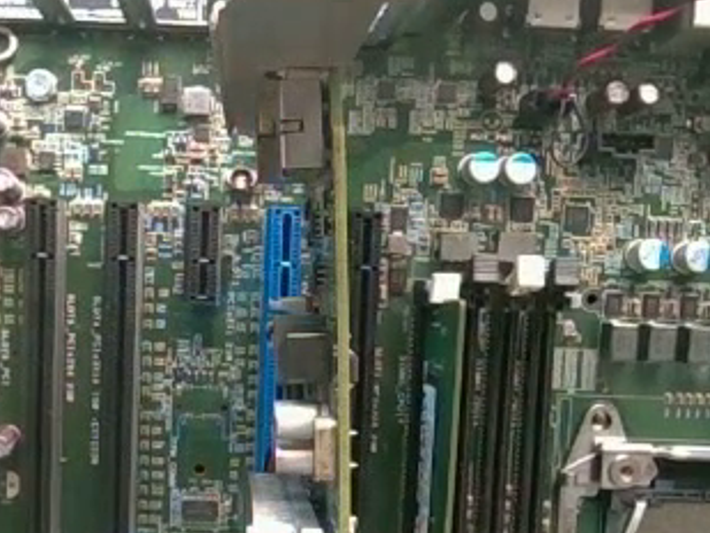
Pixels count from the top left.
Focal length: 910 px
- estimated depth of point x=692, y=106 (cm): 25.4
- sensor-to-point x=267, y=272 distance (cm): 23.3
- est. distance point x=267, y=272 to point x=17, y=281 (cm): 6.6
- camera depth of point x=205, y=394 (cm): 23.5
